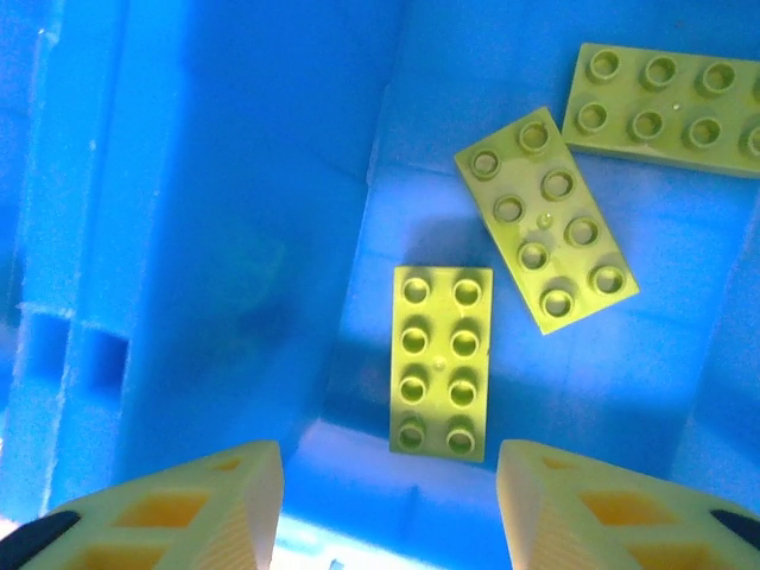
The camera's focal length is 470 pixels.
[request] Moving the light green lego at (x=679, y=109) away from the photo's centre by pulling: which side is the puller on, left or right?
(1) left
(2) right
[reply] (2)
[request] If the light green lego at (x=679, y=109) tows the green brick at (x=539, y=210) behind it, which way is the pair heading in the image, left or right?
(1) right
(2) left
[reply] (1)
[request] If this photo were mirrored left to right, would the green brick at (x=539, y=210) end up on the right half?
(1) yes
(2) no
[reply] (2)
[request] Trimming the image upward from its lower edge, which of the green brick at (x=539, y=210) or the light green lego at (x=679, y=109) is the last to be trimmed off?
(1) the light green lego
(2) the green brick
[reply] (1)
